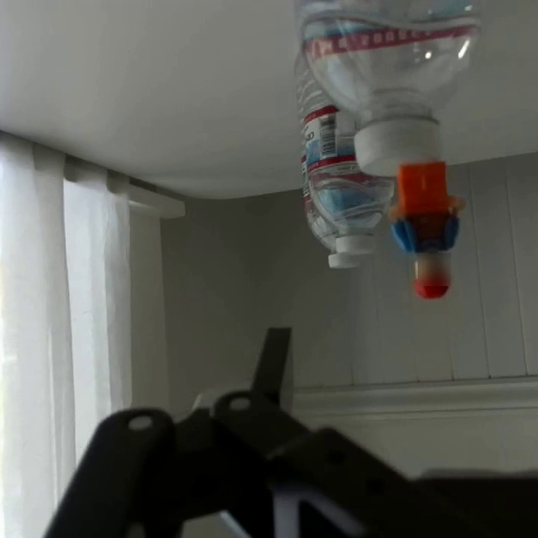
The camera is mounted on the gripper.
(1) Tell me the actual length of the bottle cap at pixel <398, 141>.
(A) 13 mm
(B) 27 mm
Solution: (B)
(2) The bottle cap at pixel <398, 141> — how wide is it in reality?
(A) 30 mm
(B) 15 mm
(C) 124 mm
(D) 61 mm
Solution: (B)
